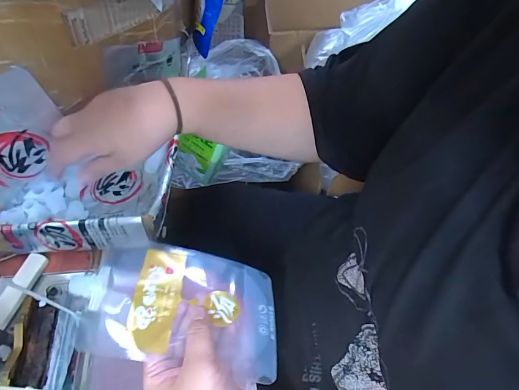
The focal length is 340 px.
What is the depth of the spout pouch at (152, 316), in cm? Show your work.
Endpoints: (68, 291), (276, 329)
Physical size ≈ 19.9 cm
Size in the image = sqrt((276 - 68)^2 + (329 - 291)^2) = 211 px
Distance = focal length * physical size / size in the image = 340 * 19.9 / 211 = 32.1 cm
